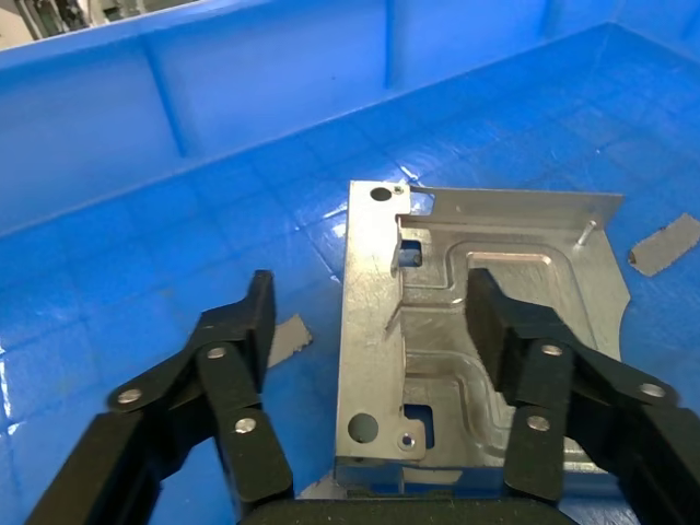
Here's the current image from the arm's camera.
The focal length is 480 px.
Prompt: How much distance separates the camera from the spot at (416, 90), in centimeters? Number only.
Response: 49.4

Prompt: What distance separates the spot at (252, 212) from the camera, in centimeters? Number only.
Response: 38.1

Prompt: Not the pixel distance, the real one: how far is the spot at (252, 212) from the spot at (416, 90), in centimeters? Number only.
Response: 23.1

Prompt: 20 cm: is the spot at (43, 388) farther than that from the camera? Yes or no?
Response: Yes.

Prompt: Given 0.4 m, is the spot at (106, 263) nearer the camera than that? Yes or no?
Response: Yes.

